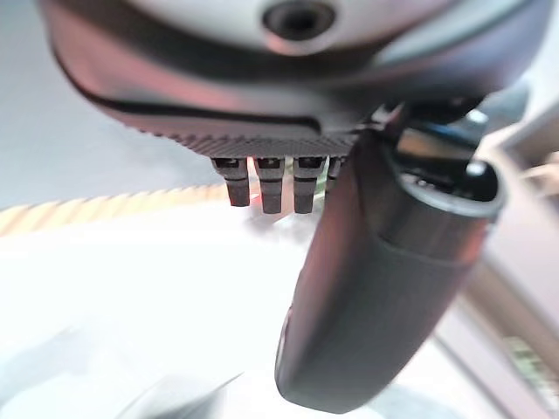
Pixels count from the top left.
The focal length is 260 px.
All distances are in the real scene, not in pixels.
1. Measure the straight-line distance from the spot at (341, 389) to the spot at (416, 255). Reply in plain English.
Estimated: 6.0 centimetres.
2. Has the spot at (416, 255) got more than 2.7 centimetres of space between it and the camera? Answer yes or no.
yes
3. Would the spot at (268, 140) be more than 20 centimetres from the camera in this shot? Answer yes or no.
no
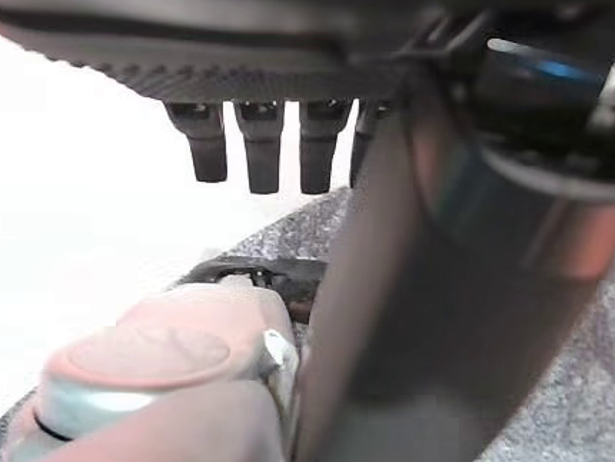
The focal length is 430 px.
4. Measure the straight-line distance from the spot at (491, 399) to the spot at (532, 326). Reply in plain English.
Estimated: 1.5 centimetres.
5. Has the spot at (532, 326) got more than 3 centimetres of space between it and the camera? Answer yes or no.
yes
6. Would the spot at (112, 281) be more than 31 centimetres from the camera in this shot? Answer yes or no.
yes
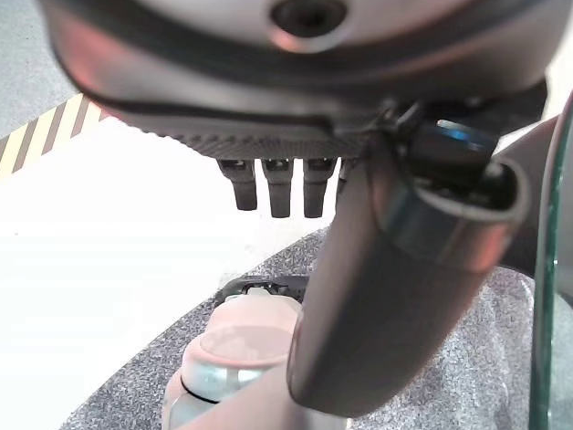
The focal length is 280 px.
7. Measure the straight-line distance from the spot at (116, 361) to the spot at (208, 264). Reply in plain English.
Estimated: 20.8 centimetres.
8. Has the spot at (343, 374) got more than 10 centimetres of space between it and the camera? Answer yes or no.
no
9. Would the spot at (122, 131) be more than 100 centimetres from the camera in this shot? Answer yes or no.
no
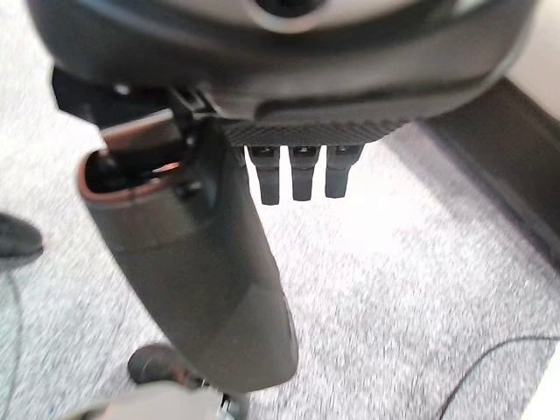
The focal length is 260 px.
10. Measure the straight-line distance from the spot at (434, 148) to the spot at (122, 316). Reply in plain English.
Estimated: 80.1 centimetres.
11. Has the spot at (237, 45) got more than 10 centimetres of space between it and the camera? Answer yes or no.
no
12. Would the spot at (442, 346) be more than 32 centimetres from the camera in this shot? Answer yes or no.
yes
